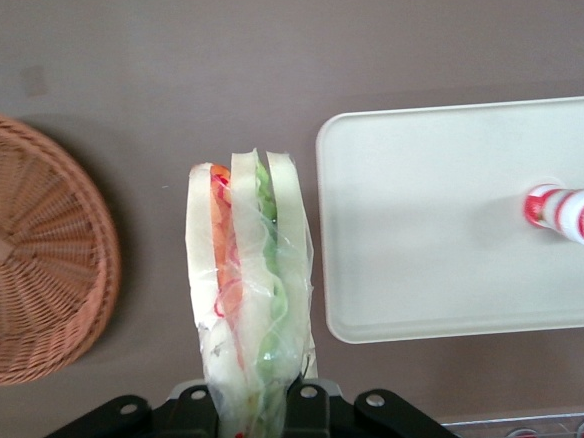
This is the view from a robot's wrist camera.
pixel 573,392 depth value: 49 cm
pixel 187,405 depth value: 11 cm
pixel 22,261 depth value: 43 cm
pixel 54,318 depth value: 44 cm
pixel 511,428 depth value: 49 cm
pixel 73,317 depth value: 44 cm
